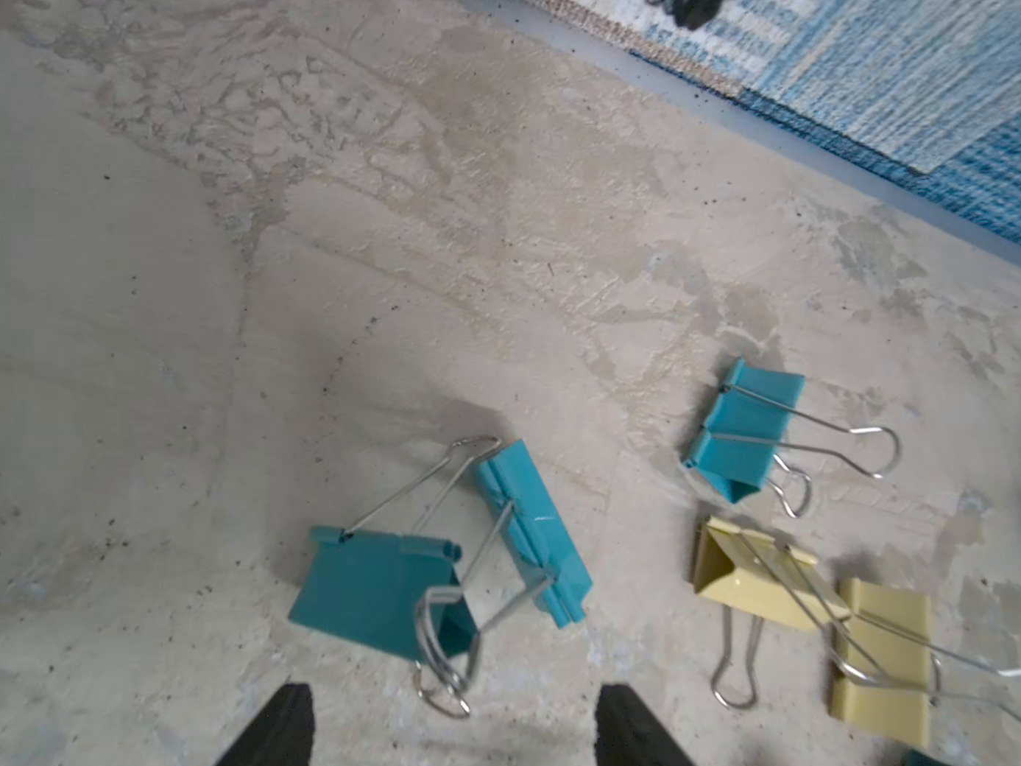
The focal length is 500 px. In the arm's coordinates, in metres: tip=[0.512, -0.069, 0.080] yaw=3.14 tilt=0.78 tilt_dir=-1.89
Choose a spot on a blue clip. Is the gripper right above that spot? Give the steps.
Blue clip: at (509, 479)
Where the gripper would land: (402, 659)
Error right in the image ≈ 0.025 m
Error up in the image ≈ 0.048 m
Image right, in the arm's axes = (cos(yaw), sin(yaw)) = (cos(3.14), sin(3.14)) = (-1.000, 0.002)
Image up, in the arm's axes = (-sin(yaw), cos(yaw)) = (-0.002, -1.000)
Move = error right × image right + error up × image up = 0.025 × (-1.000, 0.002) + 0.048 × (-0.002, -1.000) = (-0.025, -0.048) m
New position = tip + move = (0.512, -0.069) + (-0.025, -0.048) = (0.487, -0.117) m
Distance to move = √((-0.025)² + (-0.048)²) = 0.054 m
Lined up (within 0.02 m)? 0.054 ≥ 0.02, so no
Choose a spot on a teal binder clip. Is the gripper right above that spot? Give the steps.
Teal binder clip: at (735, 454)
Where the gripper would land: (402, 659)
Error right in the image ≈ 0.120 m
Error up in the image ≈ 0.062 m
Image right, in the arm's axes = (cos(yaw), sin(yaw)) = (cos(3.14), sin(3.14)) = (-1.000, 0.002)
Image up, in the arm's axes = (-sin(yaw), cos(yaw)) = (-0.002, -1.000)
Move = error right × image right + error up × image up = 0.120 × (-1.000, 0.002) + 0.062 × (-0.002, -1.000) = (-0.120, -0.062) m
New position = tip + move = (0.512, -0.069) + (-0.120, -0.062) = (0.392, -0.131) m
Distance to move = √((-0.120)² + (-0.062)²) = 0.135 m
Lined up (within 0.02 m)? 0.135 ≥ 0.02, so no
